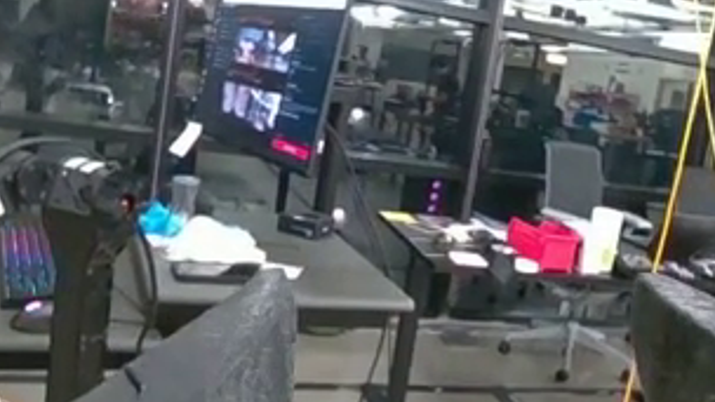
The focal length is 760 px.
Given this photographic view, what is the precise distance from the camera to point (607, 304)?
3.797m

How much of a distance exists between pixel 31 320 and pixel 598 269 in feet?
6.298

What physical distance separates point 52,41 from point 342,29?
245.6 centimetres

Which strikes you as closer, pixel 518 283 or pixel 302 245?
pixel 302 245

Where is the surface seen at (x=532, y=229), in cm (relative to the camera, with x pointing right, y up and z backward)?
(61.2, -9.6, -262.5)

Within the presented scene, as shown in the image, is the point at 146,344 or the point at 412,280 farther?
the point at 412,280

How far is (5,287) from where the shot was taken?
1.274m

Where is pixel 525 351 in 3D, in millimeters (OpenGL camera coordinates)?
(852, -755, -3830)

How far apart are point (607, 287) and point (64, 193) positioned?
7.188 ft

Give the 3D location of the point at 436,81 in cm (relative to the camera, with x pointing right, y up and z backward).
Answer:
(37.9, 57.2, -359.2)

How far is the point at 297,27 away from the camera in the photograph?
1.338m

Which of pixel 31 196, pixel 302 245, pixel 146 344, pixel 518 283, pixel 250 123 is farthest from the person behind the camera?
pixel 518 283

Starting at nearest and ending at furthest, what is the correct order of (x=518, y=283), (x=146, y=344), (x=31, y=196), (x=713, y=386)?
(x=713, y=386), (x=31, y=196), (x=146, y=344), (x=518, y=283)

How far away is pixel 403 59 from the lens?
3544 millimetres

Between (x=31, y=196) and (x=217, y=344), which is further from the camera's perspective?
(x=31, y=196)

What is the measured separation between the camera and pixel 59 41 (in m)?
3.298

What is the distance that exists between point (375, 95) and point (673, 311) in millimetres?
3493

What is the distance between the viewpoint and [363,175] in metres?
3.569

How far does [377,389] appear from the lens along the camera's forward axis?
3.137 meters

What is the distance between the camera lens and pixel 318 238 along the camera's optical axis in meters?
1.677

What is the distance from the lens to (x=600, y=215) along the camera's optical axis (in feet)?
8.656

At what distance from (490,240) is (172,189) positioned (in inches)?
57.24

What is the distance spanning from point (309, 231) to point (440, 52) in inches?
83.06
